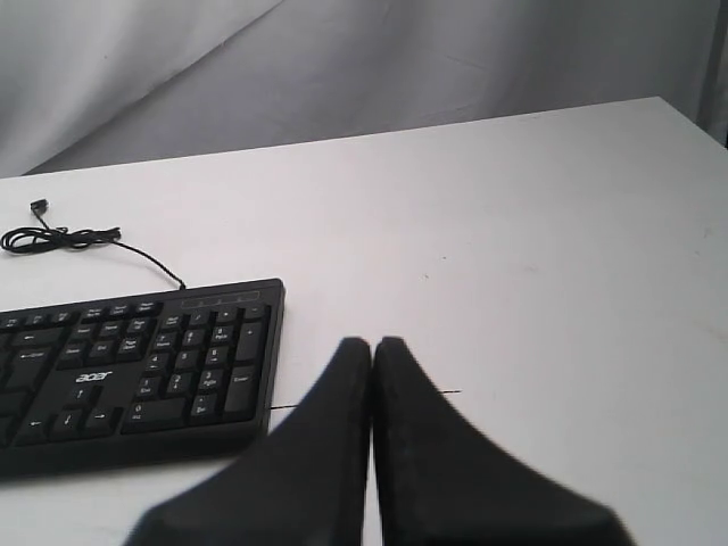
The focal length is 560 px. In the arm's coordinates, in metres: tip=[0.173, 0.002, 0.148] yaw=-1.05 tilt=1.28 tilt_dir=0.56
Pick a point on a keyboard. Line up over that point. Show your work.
Keyboard: at (137, 370)
Going straight down, the gripper lands: below the image
Gap right in the image ≈ -0.162 m
Gap up in the image ≈ 0.163 m
Image right, in the arm's axes = (cos(yaw), sin(yaw)) = (cos(-1.05), sin(-1.05)) = (0.498, -0.867)
Image up, in the arm's axes = (-sin(yaw), cos(yaw)) = (0.867, 0.498)
Move = gap right × image right + gap up × image up = -0.162 × (0.498, -0.867) + 0.163 × (0.867, 0.498) = (0.061, 0.222) m
Target = tip + move = (0.173, 0.002) + (0.061, 0.222) = (0.234, 0.224) m
Distance to move = √(0.061² + 0.222²) = 0.230 m
Lined up already (within 0.02 m)? 0.230 ≥ 0.02, so no
